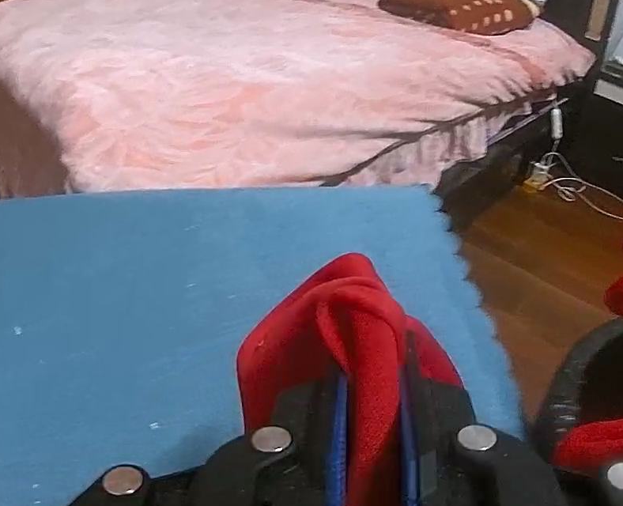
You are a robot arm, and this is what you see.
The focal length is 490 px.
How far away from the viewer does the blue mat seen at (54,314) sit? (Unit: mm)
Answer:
Roughly 360 millimeters.
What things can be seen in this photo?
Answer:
There is a red cloth in a black gripper, a blue surface, a bed with a pink cover, a brown patterned cushion, a black container with red material in it, and a white cable on a wooden floor.
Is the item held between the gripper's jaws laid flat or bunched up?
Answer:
Bunched up
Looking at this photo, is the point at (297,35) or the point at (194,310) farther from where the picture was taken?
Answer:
The point at (297,35) is farther.
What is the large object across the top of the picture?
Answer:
It is a bed with a fluffy pink cover.
